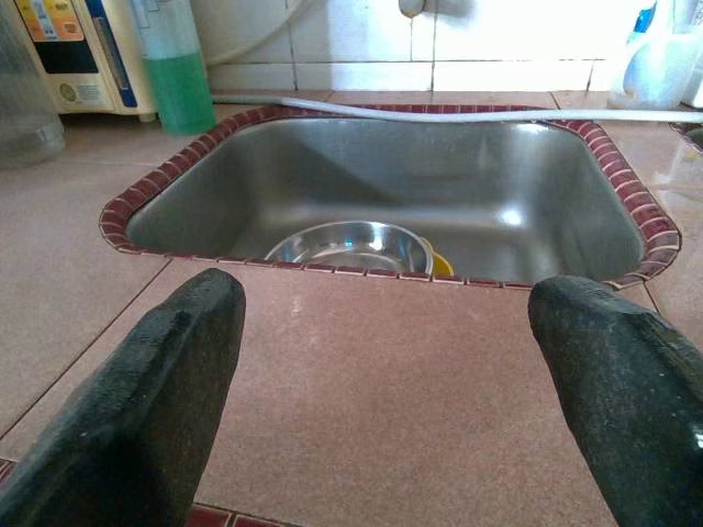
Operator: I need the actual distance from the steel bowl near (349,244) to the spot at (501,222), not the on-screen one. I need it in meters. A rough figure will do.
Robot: 0.21 metres
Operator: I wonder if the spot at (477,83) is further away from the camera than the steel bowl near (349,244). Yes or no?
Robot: yes
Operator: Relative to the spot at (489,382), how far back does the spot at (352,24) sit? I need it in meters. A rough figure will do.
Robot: 0.38 metres
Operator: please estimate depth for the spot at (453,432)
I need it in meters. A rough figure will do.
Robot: 0.18 metres
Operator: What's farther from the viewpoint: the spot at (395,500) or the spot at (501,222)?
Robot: the spot at (501,222)
